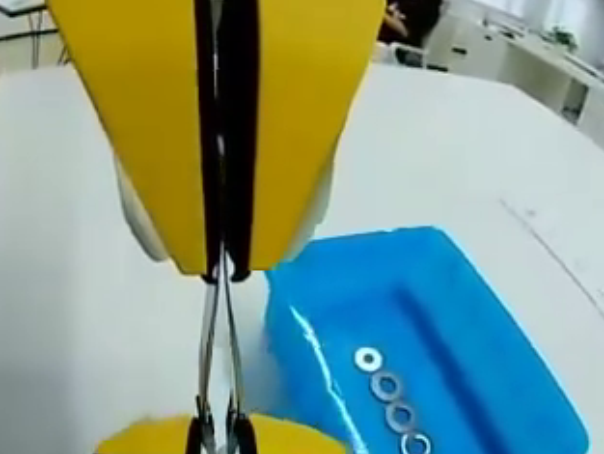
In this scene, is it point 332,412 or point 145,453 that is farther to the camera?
point 332,412

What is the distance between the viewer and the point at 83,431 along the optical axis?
0.155 m

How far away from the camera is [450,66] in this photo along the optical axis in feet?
12.226

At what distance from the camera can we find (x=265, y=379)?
20.4cm

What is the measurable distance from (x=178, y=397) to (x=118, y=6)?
0.185m

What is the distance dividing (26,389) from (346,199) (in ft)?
0.925

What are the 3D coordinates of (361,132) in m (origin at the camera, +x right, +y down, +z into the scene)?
(0.073, -0.112, 0.475)

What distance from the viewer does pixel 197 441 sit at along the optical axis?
0.088 metres

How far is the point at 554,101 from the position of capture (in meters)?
2.765

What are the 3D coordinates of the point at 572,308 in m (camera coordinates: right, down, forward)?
(0.244, 0.068, 0.299)

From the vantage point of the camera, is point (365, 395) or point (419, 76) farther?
point (419, 76)

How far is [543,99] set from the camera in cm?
270.9

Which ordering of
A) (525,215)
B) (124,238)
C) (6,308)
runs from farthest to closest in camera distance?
1. (525,215)
2. (124,238)
3. (6,308)

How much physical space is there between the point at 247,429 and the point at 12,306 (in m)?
0.190

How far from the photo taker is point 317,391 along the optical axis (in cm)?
16.3

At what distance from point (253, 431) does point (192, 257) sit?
0.190 feet

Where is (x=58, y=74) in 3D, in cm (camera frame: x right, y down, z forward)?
(-35.3, -23.4, 50.0)

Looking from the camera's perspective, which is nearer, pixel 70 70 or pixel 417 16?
pixel 70 70

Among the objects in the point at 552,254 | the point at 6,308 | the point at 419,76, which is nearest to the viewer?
the point at 6,308

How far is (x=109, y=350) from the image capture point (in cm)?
19.4

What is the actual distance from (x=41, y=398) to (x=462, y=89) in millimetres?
841

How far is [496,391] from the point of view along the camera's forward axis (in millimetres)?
199

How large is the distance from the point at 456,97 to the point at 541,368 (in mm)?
626
